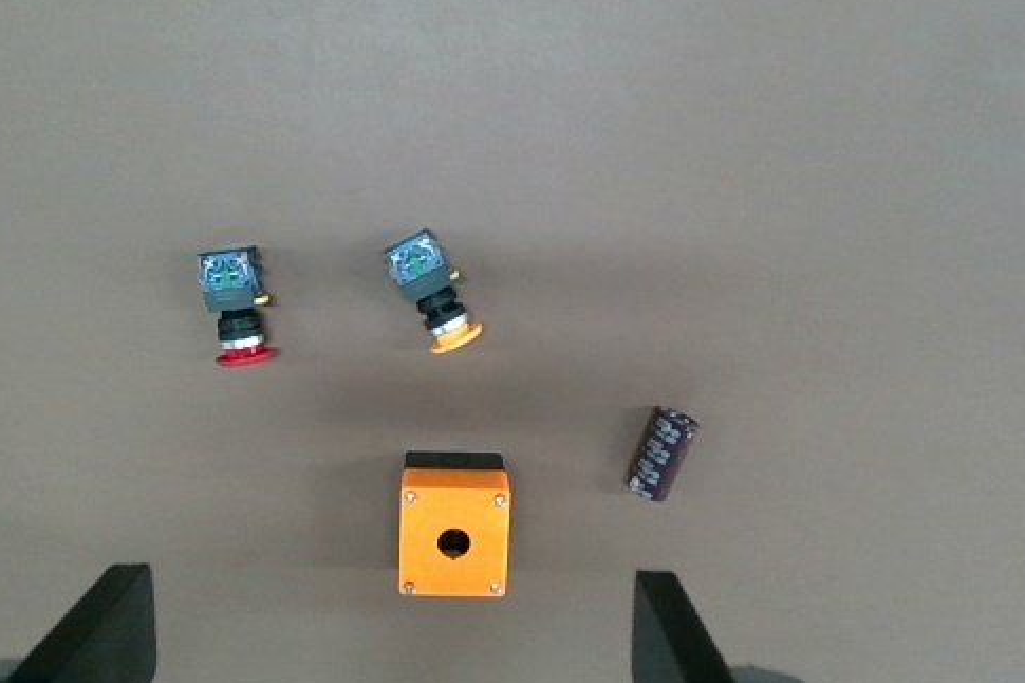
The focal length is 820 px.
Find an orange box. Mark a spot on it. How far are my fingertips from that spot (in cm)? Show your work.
Where the fingertips would meet: at (401, 590), depth ≈ 16.4 cm
Orange box: at (457, 491), depth ≈ 54.1 cm
Ahead = object depth - fingertip depth = 54.1 - 16.4 = 37.7 cm
Right of the fingertips ≈ 1.2 cm
Down from the fingertips ≈ 7.2 cm
Total distance = √(ahead² + right² + down²) = √(37.7² + 1.2² + 7.2²) = 38.4 cm
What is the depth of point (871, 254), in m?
0.574
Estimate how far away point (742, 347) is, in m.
0.586
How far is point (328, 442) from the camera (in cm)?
59.3
